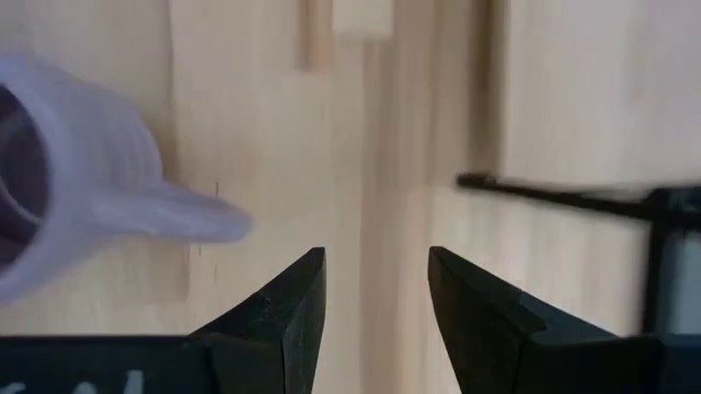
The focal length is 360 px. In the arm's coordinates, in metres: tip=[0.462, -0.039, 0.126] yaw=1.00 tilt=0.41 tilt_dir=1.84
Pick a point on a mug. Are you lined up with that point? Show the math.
Mug: pixel (71, 206)
Where the gripper would land: (310, 215)
Gap right in the image ≈ -0.093 m
Gap up in the image ≈ 0.015 m
Image right, in the arm's axes = (cos(yaw), sin(yaw)) = (cos(1.00), sin(1.00)) = (0.540, 0.841)
Image up, in the arm's axes = (-sin(yaw), cos(yaw)) = (-0.841, 0.540)
Move = gap right · image right + gap up · image up = -0.093 · (0.540, 0.841) + 0.015 · (-0.841, 0.540) = (-0.063, -0.070) m
Goal = tip + move = (0.462, -0.039) + (-0.063, -0.070) = (0.399, -0.109) m
Distance to move = √((-0.063)² + (-0.070)²) = 0.094 m
Lined up (within 0.02 m)? 0.094 ≥ 0.02, so no
